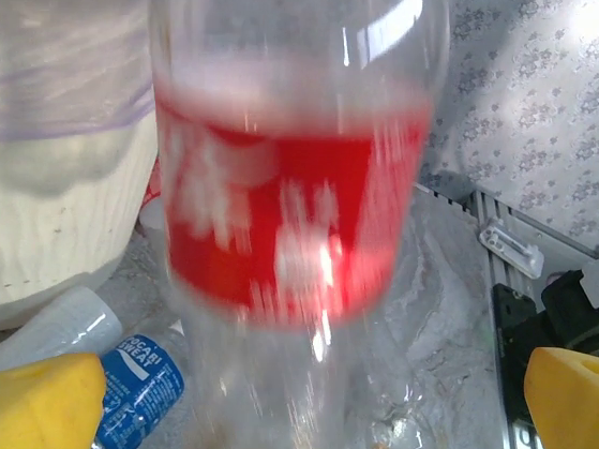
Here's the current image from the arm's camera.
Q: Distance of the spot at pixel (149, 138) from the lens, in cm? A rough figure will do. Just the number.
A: 26
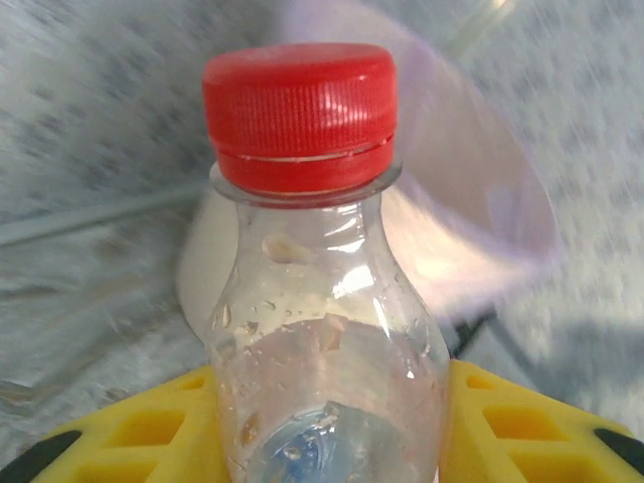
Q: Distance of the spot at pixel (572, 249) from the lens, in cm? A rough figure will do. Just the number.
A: 67
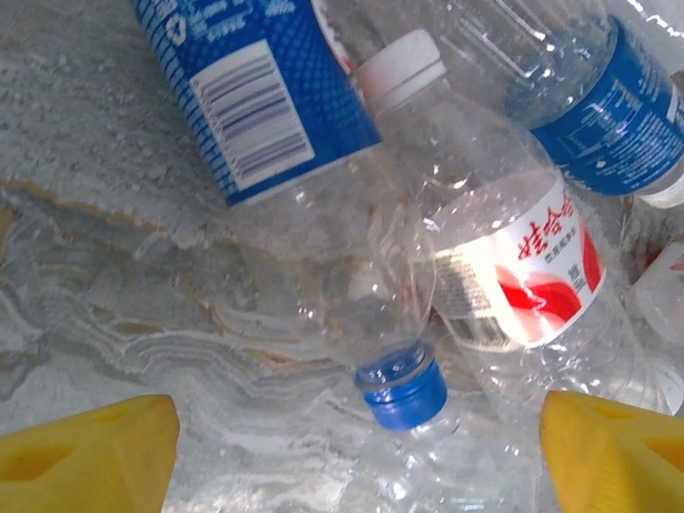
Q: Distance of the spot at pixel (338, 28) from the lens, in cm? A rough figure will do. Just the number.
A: 19
